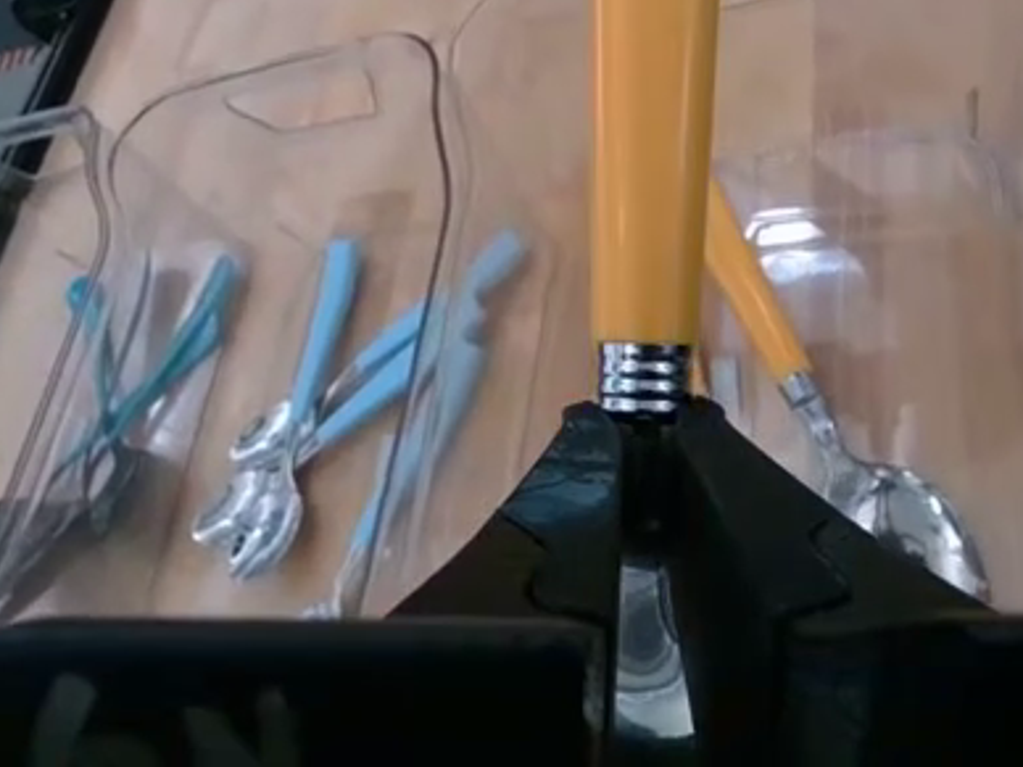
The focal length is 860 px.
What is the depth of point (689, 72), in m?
0.11
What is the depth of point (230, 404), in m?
0.41
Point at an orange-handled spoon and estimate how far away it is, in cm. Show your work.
Position in the image: (652, 88)
Edges: (594, 119), (713, 119)
Span in the image = 713 − 594 = 119 px
Physical span ≈ 1.5 cm
Distance = focal length × physical span ÷ span in the image = 860 × 1.5 ÷ 119 = 10.8 cm
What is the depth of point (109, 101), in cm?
60.5
